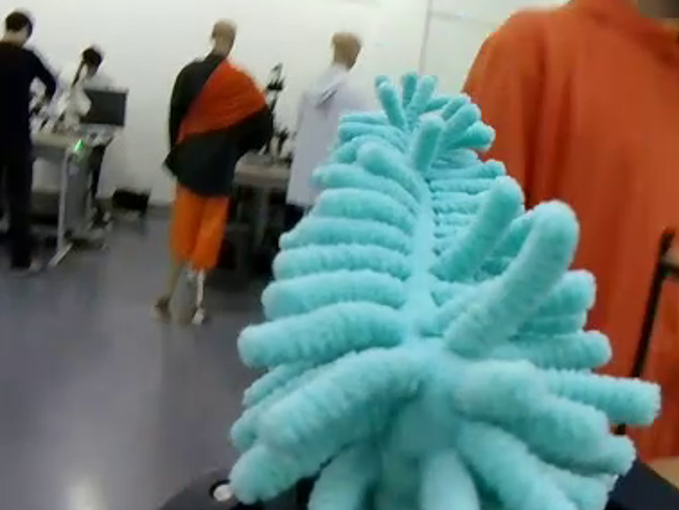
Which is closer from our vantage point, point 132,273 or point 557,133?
point 557,133

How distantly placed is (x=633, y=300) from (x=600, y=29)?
300mm

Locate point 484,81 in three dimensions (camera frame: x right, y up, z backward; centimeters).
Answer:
(15.1, 18.0, -65.0)

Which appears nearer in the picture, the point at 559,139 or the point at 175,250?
the point at 559,139

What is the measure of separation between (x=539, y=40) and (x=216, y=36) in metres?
2.92

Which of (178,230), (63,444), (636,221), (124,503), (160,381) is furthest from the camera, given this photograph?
(178,230)

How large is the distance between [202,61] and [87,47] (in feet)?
8.53

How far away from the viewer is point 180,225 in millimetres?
3493

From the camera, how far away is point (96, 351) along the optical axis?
118.79 inches

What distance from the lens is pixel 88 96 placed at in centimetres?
475.3

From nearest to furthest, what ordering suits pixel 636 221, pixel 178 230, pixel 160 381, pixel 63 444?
1. pixel 636 221
2. pixel 63 444
3. pixel 160 381
4. pixel 178 230

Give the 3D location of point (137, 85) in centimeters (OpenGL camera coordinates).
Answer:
(-188.8, 154.6, -570.1)

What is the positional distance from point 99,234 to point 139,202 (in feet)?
4.09

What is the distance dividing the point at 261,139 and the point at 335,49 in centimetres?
64.9

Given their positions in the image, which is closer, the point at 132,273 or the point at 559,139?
the point at 559,139

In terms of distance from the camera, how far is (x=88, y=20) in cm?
547.7

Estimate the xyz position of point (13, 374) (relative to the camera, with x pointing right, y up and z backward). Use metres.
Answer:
(-1.434, -0.547, -2.601)

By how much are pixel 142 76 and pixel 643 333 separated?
5870 millimetres

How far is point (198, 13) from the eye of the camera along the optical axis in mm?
5583

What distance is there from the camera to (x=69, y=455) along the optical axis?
210.7 cm

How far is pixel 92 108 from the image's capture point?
15.678 feet

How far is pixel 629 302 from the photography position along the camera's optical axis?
644 millimetres

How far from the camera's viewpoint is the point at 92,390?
8.596 ft
